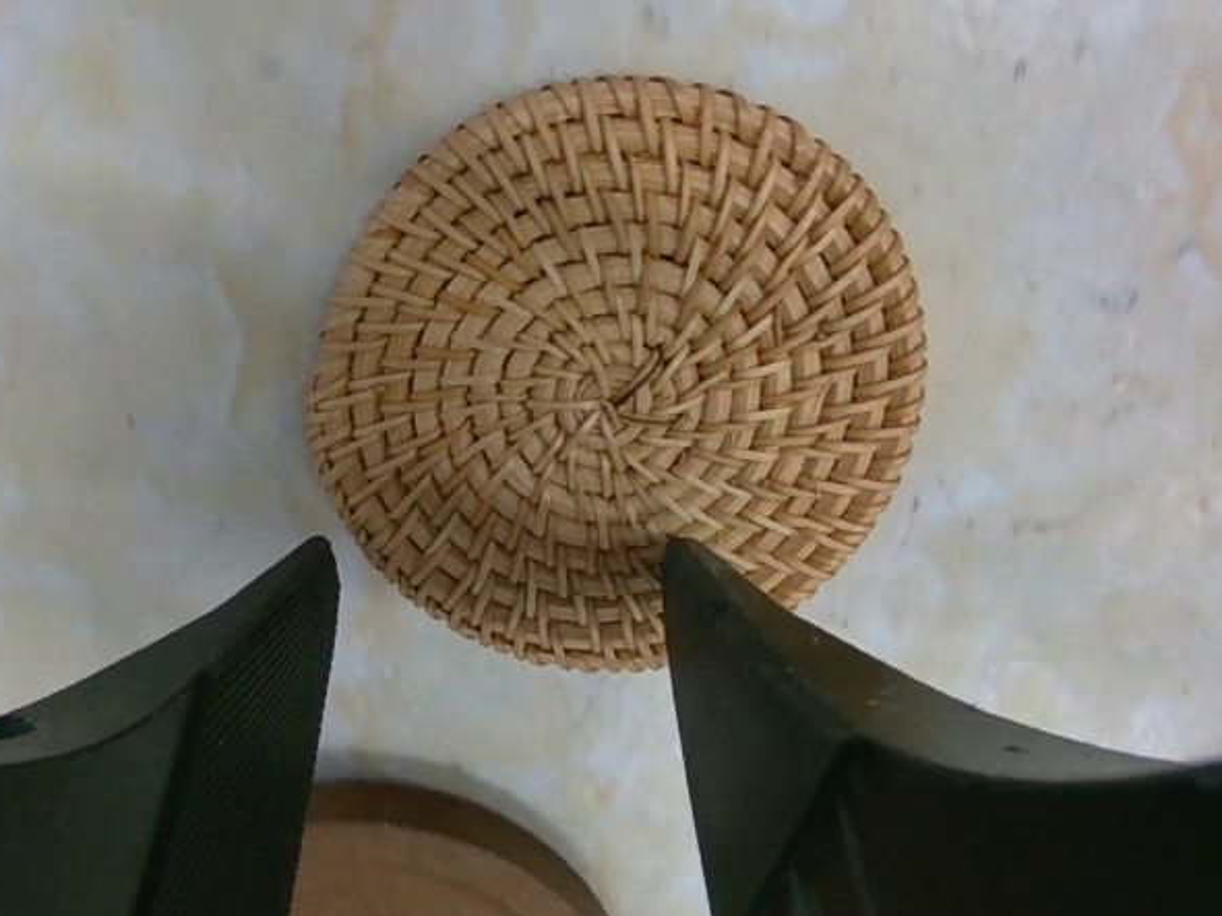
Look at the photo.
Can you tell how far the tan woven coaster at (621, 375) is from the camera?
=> 0.144 m.
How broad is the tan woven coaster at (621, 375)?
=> 0.096 m.
